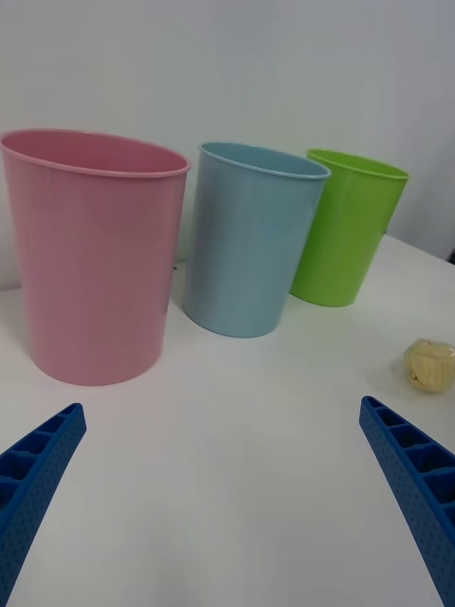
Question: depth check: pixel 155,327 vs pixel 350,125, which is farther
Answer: pixel 350,125

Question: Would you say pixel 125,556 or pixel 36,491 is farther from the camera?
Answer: pixel 125,556

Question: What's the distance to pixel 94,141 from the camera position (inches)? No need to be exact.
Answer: ~14 inches

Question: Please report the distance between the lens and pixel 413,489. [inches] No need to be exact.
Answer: ~4 inches

